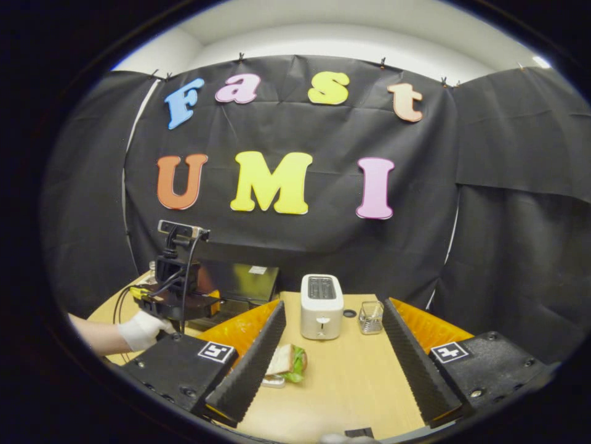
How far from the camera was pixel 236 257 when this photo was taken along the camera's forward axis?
0.87 meters

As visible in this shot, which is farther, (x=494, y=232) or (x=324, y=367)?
(x=494, y=232)

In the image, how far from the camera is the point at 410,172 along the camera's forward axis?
775 millimetres

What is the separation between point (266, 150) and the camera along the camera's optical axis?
2.731 feet

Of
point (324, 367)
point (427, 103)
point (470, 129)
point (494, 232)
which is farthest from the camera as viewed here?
point (427, 103)

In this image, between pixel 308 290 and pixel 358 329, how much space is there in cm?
23.1

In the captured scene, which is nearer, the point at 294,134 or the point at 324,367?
the point at 324,367

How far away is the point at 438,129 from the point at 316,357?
49.78 inches

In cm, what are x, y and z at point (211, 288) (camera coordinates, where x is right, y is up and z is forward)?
(-23.7, -19.9, 47.9)

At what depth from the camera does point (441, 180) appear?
772 mm

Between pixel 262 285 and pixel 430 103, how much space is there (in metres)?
1.31

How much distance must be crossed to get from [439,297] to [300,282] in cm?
76.1

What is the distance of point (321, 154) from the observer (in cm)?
82.0

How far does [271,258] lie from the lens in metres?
0.85

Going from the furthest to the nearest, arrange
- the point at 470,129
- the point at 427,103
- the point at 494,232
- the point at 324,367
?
the point at 427,103, the point at 470,129, the point at 494,232, the point at 324,367

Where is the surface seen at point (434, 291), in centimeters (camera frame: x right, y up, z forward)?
(75.2, -44.6, 83.0)

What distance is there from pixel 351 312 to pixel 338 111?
38.58 inches

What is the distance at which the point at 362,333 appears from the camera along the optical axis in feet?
1.63

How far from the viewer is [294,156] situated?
0.83 metres

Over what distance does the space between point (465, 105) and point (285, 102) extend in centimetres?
103.8

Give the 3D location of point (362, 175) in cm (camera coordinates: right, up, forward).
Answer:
(28.8, 23.3, 80.5)

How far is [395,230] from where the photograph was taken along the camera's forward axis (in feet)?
2.67
